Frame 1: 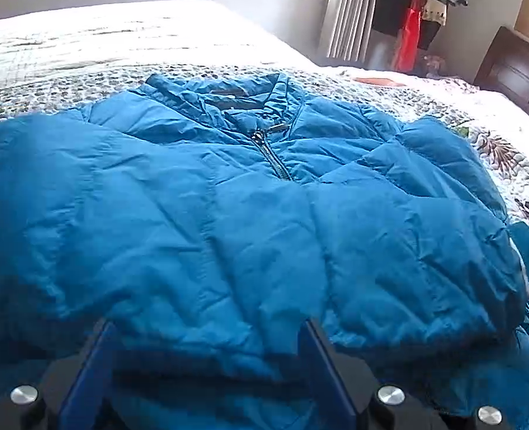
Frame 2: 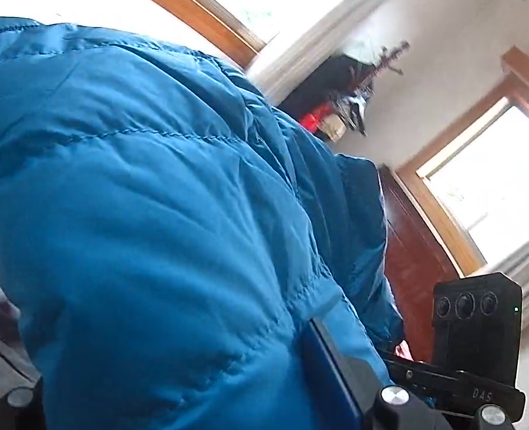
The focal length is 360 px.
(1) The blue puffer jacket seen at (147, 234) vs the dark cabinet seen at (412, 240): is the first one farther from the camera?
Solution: no
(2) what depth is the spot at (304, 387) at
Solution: 9.5 centimeters
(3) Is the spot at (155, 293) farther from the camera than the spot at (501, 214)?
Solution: no
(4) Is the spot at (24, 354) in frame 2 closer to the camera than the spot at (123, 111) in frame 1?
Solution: yes
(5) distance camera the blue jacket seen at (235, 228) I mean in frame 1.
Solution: 16.7 centimeters
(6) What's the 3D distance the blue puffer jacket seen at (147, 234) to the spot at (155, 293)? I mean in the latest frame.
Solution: 1.4 centimeters
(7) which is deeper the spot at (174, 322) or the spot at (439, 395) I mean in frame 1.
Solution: the spot at (439, 395)
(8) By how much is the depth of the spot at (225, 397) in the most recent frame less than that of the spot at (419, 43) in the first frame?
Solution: 208.6 centimeters
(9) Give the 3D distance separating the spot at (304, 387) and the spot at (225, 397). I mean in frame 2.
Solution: 2.8 centimeters
